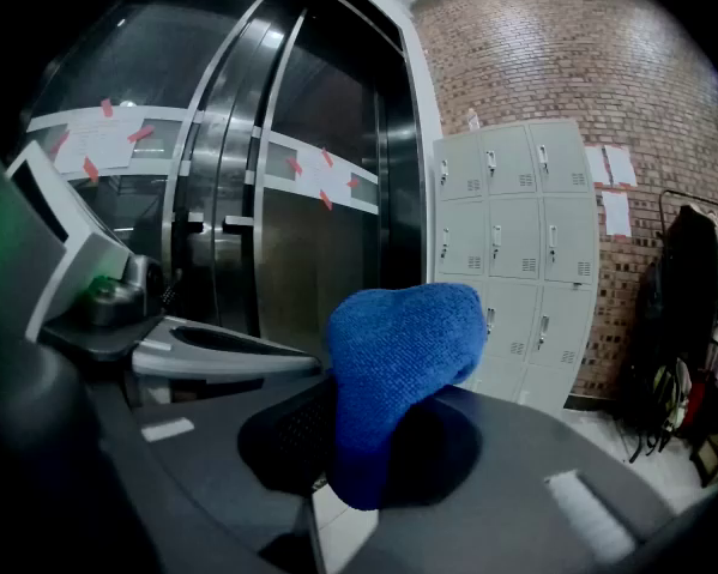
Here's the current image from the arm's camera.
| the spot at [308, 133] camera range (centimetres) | 66.9 |
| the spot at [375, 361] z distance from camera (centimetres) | 6.5 |
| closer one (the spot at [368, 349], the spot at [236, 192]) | spot at [368, 349] |
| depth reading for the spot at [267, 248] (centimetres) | 62.9 |
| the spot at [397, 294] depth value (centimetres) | 8.4 |
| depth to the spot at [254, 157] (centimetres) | 53.3 |
